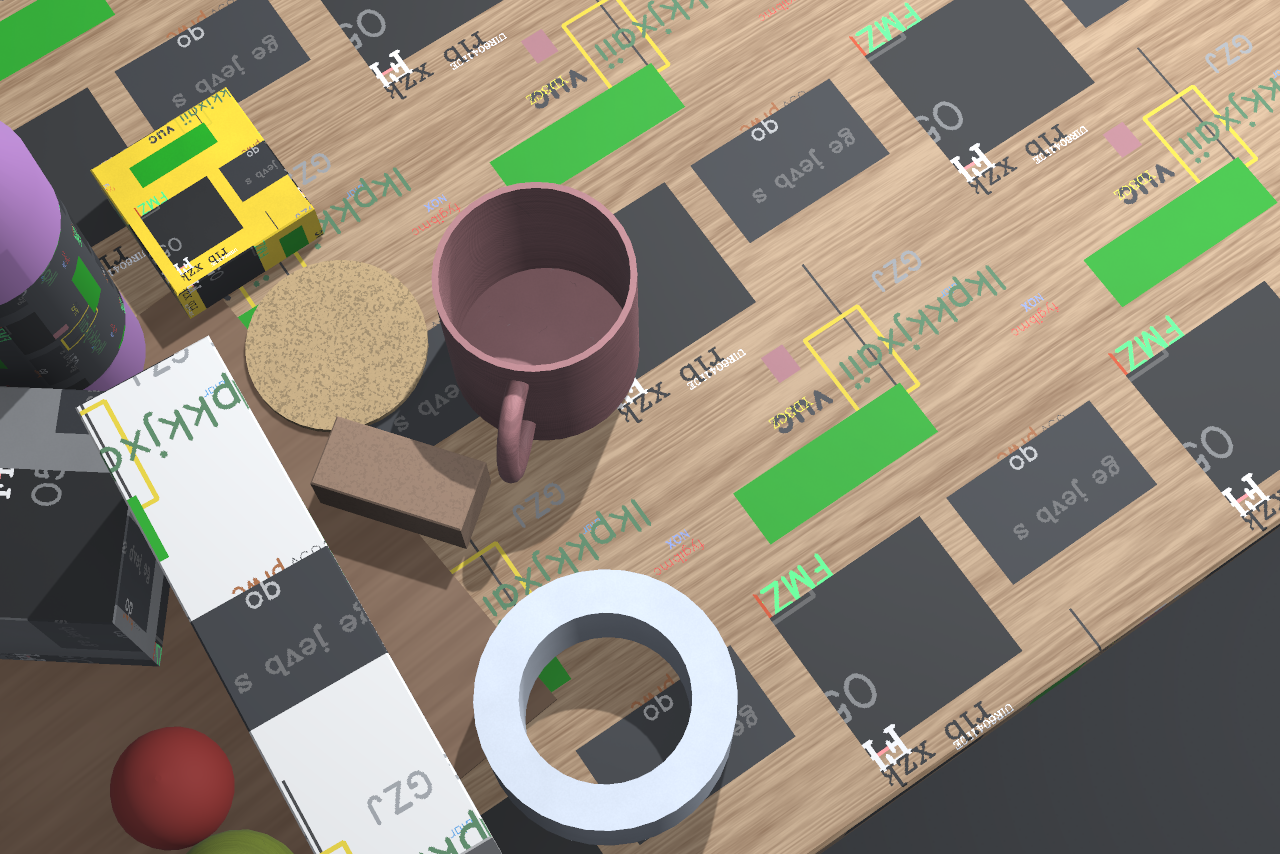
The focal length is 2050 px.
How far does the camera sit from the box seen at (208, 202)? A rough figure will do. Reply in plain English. Close to 992 mm.
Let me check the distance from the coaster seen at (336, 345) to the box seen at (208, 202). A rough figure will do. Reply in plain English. Around 93 mm, point to point.
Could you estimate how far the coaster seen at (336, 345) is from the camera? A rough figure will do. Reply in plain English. Estimated at 997 mm.
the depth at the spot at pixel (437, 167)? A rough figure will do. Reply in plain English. Estimated at 1033 mm.
